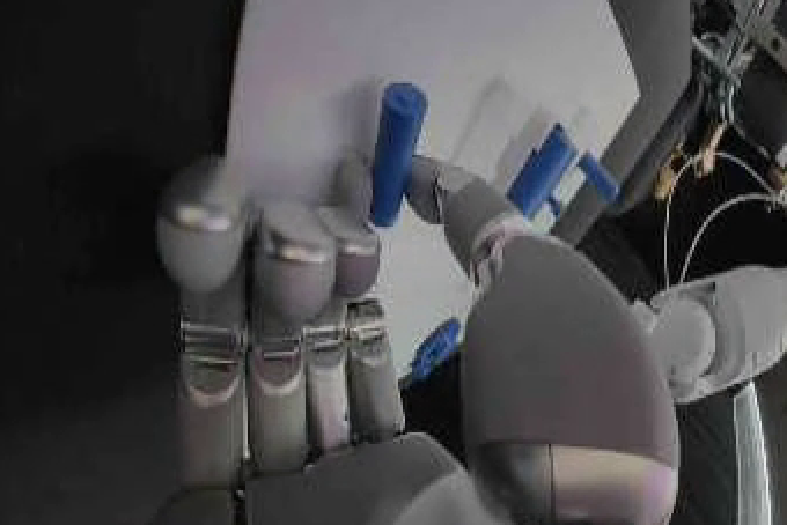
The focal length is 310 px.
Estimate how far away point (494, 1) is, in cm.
10.9
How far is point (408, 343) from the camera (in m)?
0.31
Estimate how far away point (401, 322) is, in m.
0.26
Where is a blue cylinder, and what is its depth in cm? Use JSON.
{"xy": [401, 102], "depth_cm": 10.0}
